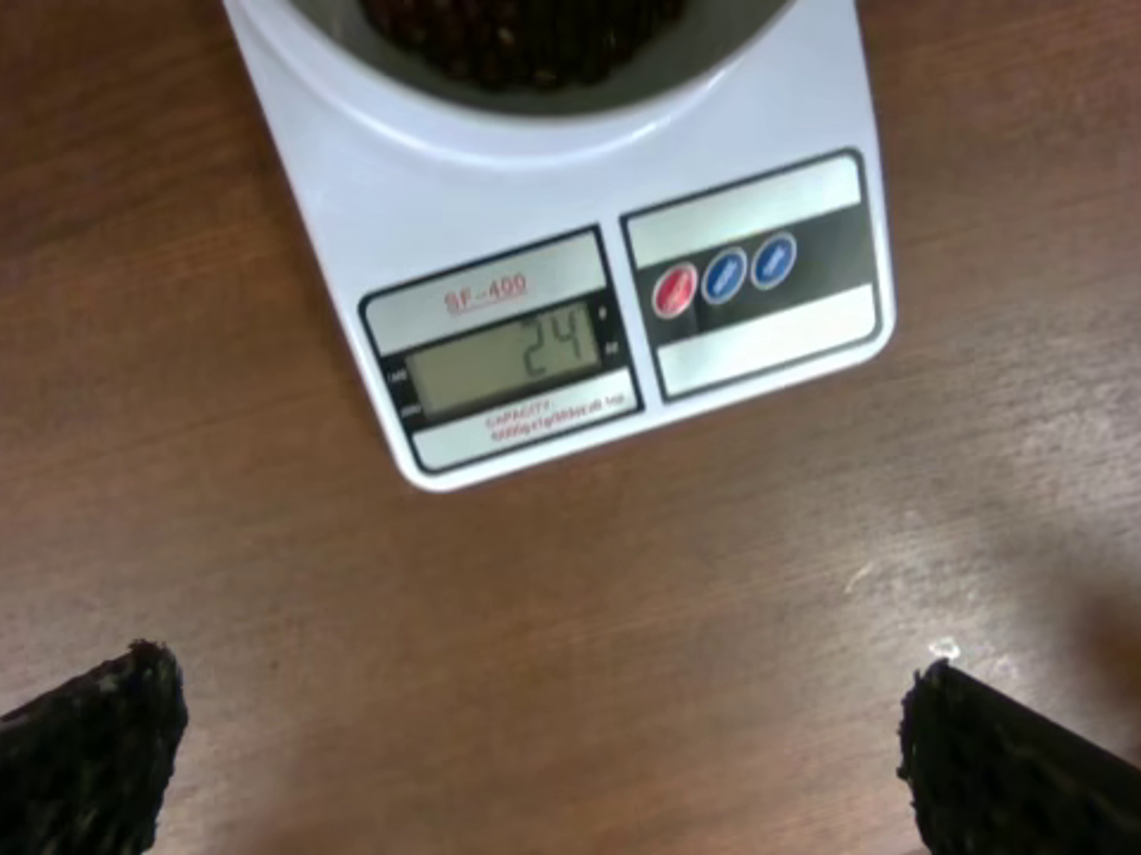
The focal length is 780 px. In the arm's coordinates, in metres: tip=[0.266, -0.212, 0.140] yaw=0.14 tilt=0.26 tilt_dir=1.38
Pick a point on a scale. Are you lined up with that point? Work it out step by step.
Scale: at (607, 260)
Spot straight below the gripper: (516, 449)
Gap right in the picture ≈ 0.024 m
Gap up in the picture ≈ 0.054 m
Picture right, in the arm's axes = (cos(yaw), sin(yaw)) = (cos(0.14), sin(0.14)) = (0.990, 0.140)
Picture up, in the arm's axes = (-sin(yaw), cos(yaw)) = (-0.140, 0.990)
Move = gap right × picture right + gap up × picture up = 0.024 × (0.990, 0.140) + 0.054 × (-0.140, 0.990) = (0.016, 0.057) m
New position = tip + move = (0.266, -0.212) + (0.016, 0.057) = (0.282, -0.155) m
Distance to move = √(0.016² + 0.057²) = 0.059 m
Lined up (within 0.02 m)? 0.059 ≥ 0.02, so no
